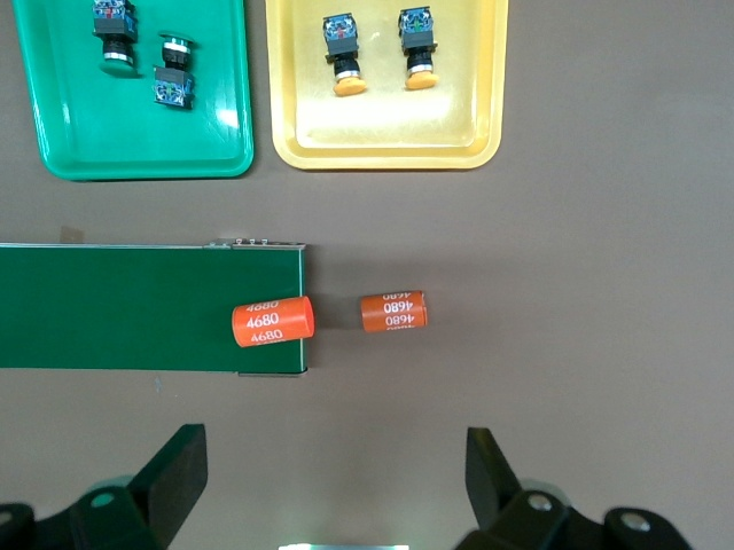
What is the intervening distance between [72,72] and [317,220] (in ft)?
1.104

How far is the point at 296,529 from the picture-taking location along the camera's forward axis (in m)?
0.660

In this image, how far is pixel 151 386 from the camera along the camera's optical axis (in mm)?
609

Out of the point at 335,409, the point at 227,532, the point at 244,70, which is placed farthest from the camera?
the point at 227,532

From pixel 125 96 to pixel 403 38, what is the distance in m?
0.336

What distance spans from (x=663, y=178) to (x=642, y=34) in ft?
0.554

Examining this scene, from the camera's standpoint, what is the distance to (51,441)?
629mm

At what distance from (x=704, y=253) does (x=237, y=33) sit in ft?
2.079

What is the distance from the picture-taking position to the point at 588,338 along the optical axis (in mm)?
591

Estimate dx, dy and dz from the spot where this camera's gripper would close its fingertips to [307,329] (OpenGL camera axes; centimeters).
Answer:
(-5.8, 0.2, -32.7)

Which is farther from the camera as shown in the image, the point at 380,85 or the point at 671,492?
the point at 671,492

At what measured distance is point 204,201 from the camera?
1.817 feet

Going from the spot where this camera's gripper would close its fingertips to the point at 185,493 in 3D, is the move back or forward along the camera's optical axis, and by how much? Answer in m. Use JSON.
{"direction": "back", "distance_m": 0.031}

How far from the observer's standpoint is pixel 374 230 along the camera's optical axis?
561mm

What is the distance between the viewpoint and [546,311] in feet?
1.911

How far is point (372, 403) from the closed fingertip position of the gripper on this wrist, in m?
0.465

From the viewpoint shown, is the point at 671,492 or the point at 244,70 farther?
the point at 671,492

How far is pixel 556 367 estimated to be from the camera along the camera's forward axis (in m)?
0.600

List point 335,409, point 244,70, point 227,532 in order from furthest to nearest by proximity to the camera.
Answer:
point 227,532 → point 335,409 → point 244,70

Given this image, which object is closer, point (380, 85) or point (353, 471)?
point (380, 85)

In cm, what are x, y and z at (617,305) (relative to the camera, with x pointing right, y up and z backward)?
(32.6, -3.8, -58.0)

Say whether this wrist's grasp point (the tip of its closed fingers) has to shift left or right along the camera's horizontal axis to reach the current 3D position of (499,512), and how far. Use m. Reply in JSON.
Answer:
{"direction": "right", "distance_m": 0.043}

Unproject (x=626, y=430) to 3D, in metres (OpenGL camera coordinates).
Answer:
(0.362, -0.217, -0.621)

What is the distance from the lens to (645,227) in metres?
0.558

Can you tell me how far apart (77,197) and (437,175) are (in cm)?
45.2

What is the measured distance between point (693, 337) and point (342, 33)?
1.937 ft

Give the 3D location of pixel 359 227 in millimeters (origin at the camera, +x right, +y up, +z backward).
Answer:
(-13, 62, -560)
